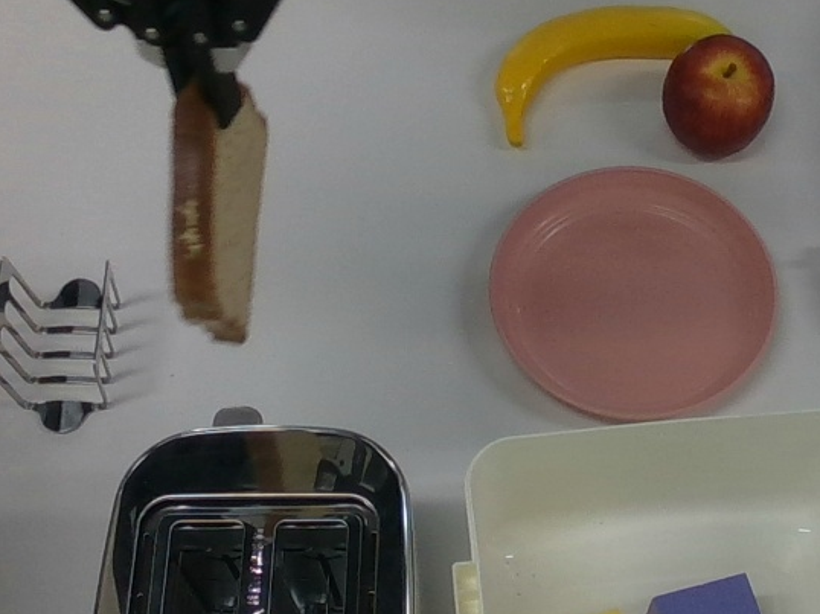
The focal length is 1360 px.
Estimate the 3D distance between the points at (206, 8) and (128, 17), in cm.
4.0
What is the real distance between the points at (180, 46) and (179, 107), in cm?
2.7
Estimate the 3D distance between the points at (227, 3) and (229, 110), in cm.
4.6
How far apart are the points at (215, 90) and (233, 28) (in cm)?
3.7
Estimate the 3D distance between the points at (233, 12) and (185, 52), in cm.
4.0
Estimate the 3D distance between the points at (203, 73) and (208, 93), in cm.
1.0
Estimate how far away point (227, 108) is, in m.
0.570
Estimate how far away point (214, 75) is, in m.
0.559
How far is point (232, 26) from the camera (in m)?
0.533
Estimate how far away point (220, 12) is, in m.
0.538
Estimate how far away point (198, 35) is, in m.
0.540
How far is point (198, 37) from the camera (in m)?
0.540
